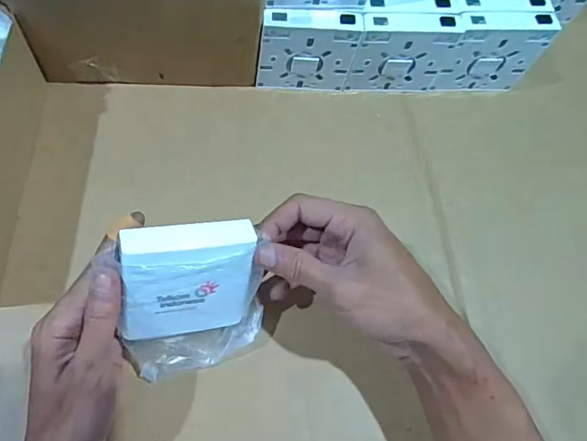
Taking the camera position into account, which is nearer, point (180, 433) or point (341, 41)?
point (180, 433)

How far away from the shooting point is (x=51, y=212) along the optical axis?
39.1 cm

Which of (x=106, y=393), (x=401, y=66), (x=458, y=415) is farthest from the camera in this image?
(x=401, y=66)

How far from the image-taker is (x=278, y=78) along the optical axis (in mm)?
453

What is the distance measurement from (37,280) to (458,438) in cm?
32.2

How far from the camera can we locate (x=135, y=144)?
44.3 cm

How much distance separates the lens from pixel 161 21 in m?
0.37

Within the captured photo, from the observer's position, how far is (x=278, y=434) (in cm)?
36.0

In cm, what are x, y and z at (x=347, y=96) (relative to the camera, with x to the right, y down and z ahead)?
(5.4, -12.5, 47.3)

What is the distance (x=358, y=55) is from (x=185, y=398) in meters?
0.32

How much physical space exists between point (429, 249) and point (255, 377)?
185 mm

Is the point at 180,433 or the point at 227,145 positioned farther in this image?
the point at 227,145

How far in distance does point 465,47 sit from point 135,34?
0.29 metres

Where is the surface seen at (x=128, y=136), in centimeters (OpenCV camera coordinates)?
(-16.1, -8.2, 44.2)

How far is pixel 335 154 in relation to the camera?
451 mm

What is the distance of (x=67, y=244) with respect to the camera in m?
0.38

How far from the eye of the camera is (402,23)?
0.41 meters

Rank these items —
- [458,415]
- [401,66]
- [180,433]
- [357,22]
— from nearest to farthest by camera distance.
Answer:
1. [458,415]
2. [180,433]
3. [357,22]
4. [401,66]

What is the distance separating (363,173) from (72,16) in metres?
0.29

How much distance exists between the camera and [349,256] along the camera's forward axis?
0.31m

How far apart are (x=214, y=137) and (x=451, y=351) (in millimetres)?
288

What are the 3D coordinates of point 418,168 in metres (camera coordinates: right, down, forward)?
(0.116, -0.050, 0.455)

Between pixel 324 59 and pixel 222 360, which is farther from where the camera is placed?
pixel 324 59
